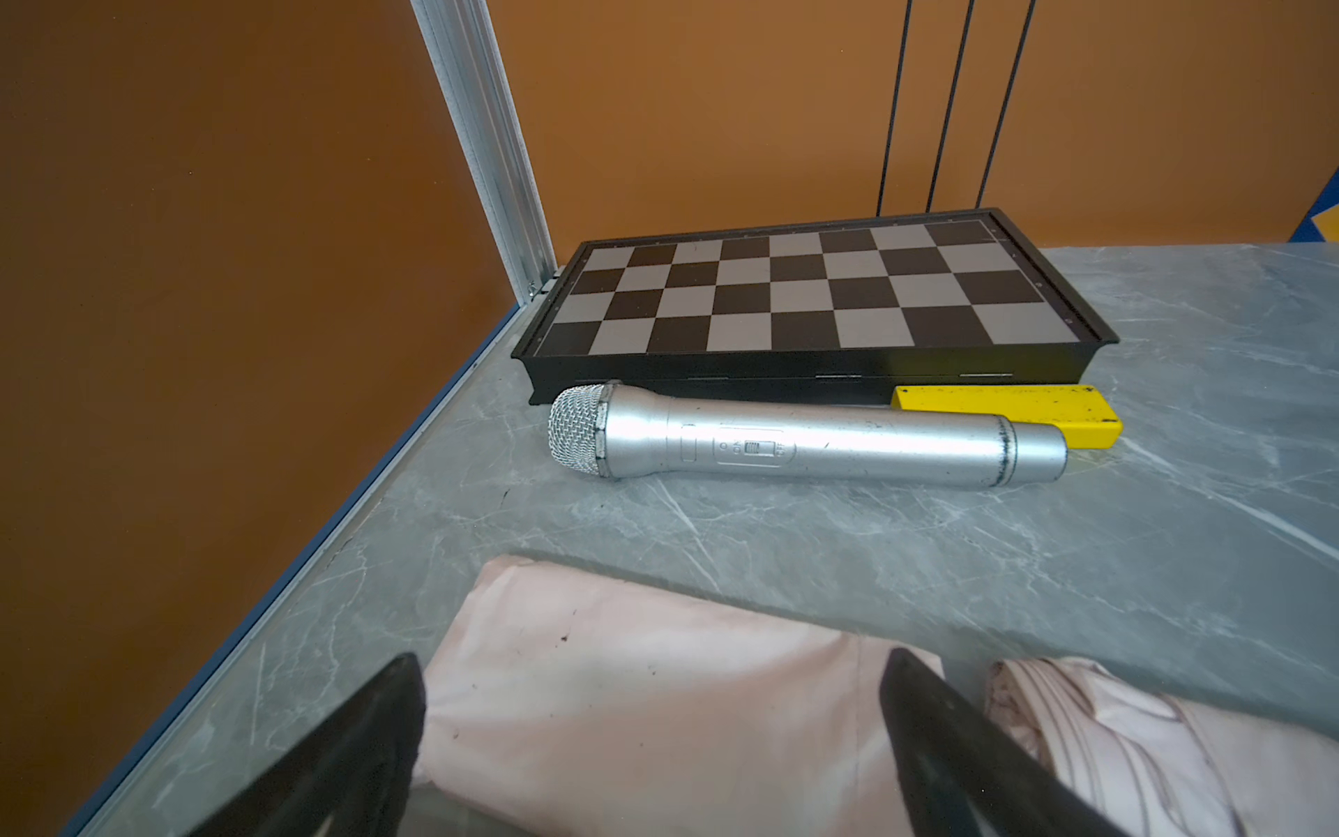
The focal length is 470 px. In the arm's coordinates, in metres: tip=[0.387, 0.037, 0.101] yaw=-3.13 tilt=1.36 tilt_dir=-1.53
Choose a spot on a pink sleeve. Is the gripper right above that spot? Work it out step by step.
Pink sleeve: pixel (652, 696)
Where the gripper would land: (683, 782)
Error right in the image ≈ -0.010 m
Error up in the image ≈ 0.025 m
Image right, in the arm's axes = (cos(yaw), sin(yaw)) = (cos(-3.13), sin(-3.13)) = (-1.000, -0.012)
Image up, in the arm's axes = (-sin(yaw), cos(yaw)) = (0.012, -1.000)
Move = error right · image right + error up · image up = -0.010 · (-1.000, -0.012) + 0.025 · (0.012, -1.000) = (0.010, -0.025) m
Target = tip + move = (0.387, 0.037) + (0.010, -0.025) = (0.397, 0.012) m
Distance to move = √(0.010² + (-0.025)²) = 0.027 m
Lined up (within 0.02 m)? 0.027 ≥ 0.02, so no
